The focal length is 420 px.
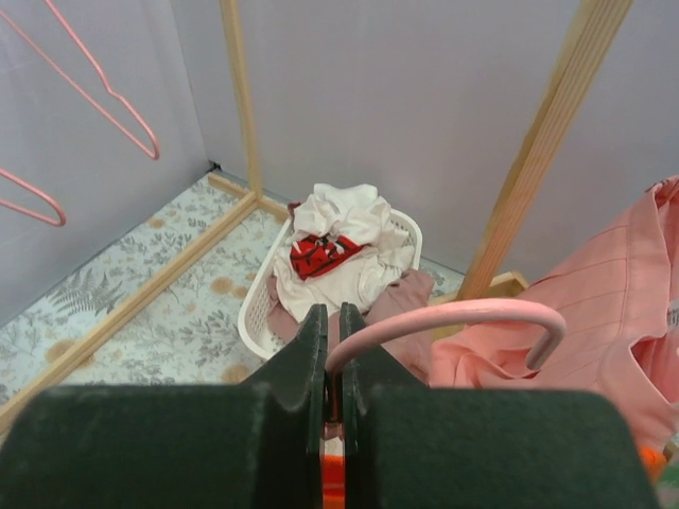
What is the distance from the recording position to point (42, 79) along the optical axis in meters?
0.626

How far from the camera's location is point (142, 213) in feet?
2.888

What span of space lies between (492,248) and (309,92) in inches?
16.35

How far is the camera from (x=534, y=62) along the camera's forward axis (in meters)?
0.535

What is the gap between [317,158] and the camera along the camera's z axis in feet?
2.698

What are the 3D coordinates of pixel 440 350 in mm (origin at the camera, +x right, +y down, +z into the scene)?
(148, 134, 612)

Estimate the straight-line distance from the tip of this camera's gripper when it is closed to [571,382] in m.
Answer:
0.341

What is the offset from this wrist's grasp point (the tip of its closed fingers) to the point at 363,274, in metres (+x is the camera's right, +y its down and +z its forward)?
(0.041, 0.006, 0.548)

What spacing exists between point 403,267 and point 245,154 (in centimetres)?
37.7

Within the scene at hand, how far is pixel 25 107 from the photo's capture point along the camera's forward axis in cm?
62.3

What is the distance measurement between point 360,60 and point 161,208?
50.6 centimetres

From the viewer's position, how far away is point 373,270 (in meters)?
0.703

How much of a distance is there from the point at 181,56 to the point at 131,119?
16.4cm

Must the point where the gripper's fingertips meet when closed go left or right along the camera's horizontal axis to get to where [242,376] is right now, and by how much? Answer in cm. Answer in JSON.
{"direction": "left", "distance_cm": 14.8}

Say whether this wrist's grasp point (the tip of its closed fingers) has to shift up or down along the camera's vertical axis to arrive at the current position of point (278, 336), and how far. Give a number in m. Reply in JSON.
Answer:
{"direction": "down", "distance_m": 0.106}

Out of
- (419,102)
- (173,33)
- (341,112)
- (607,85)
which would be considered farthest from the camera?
(173,33)

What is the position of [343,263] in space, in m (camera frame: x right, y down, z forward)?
(0.006, 0.007, 0.705)

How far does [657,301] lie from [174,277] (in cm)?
70.2

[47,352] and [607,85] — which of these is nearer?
[607,85]

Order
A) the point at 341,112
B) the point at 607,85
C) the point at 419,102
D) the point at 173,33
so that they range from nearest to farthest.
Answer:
the point at 607,85, the point at 419,102, the point at 341,112, the point at 173,33

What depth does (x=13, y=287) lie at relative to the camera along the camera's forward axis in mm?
715

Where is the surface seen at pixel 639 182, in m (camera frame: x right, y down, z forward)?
(0.410, -0.104, 0.564)

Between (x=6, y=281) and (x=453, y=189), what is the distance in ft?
2.569

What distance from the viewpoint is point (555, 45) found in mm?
513

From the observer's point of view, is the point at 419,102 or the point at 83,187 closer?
the point at 419,102

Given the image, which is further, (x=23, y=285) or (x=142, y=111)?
(x=142, y=111)

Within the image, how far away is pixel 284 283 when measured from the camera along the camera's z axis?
69.3 cm
